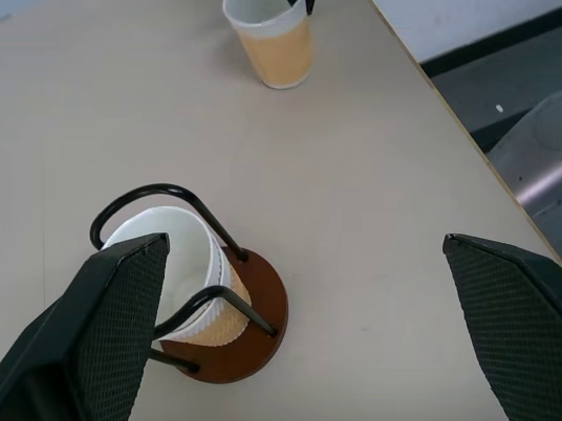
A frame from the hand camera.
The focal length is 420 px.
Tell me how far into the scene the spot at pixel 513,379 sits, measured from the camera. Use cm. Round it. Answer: Approximately 8 cm
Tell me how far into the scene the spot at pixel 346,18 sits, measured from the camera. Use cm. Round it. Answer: Approximately 42 cm
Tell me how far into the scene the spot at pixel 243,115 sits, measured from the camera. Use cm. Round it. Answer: Approximately 40 cm
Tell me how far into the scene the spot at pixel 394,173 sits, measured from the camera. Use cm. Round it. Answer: Approximately 34 cm
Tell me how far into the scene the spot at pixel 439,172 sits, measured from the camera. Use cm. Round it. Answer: Approximately 33 cm
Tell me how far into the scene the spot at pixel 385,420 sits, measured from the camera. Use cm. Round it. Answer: Approximately 27 cm
